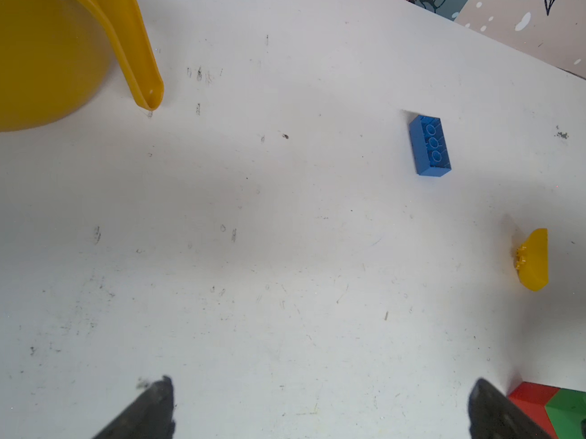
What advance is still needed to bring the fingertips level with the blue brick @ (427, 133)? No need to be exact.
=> Estimated 29 centimeters.
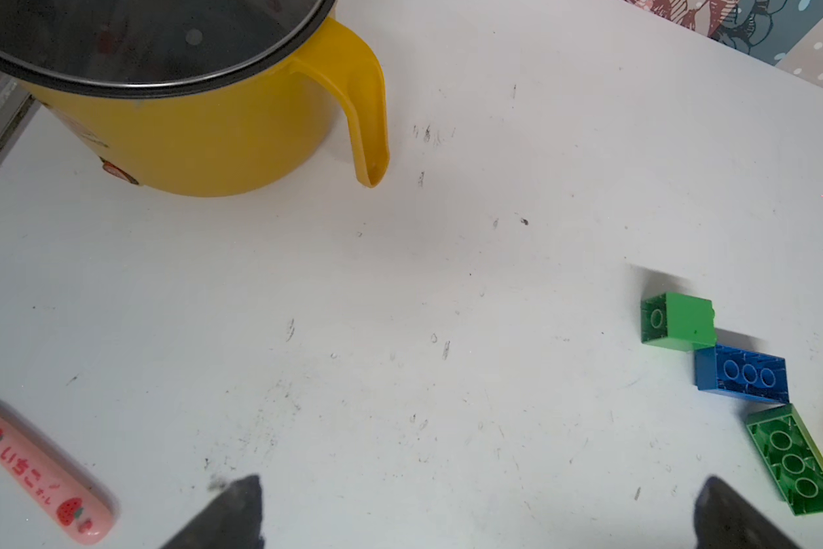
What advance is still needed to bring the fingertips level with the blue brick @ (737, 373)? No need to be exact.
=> Estimated 19 centimeters.
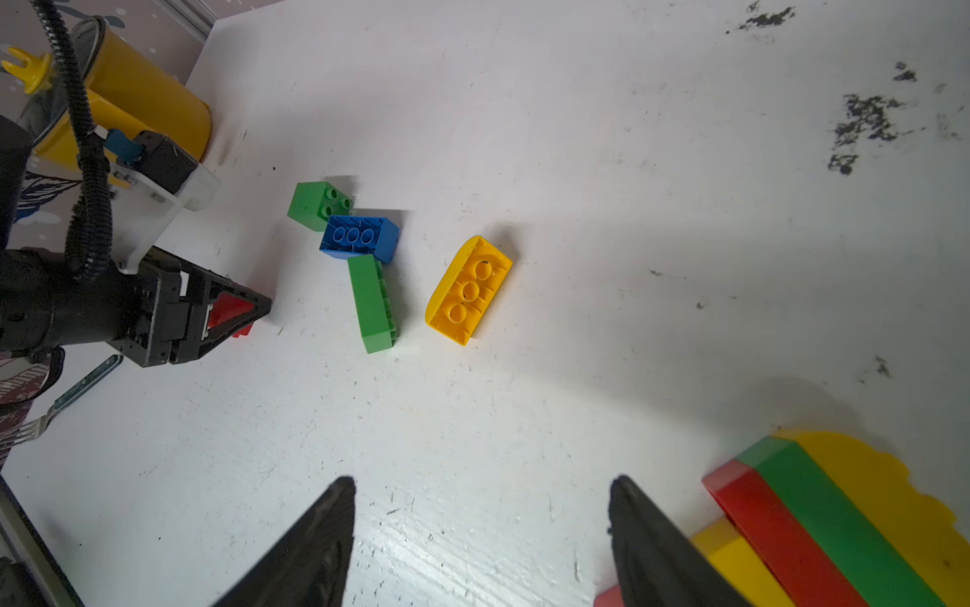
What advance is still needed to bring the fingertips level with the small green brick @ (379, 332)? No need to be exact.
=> Estimated 14 centimeters.
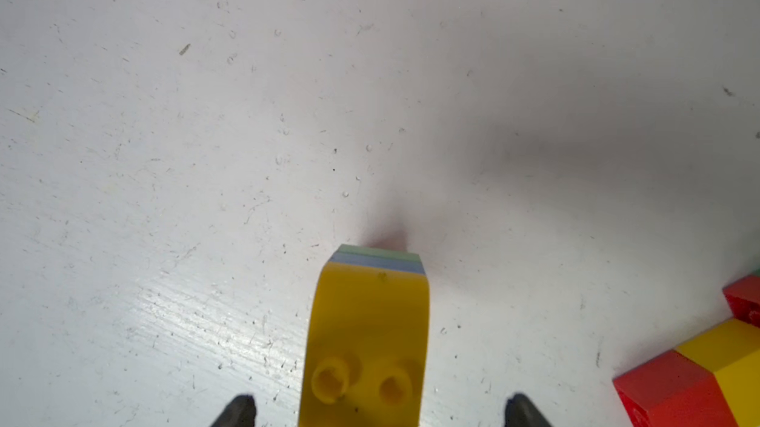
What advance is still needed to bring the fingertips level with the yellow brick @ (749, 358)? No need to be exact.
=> Estimated 9 centimeters.
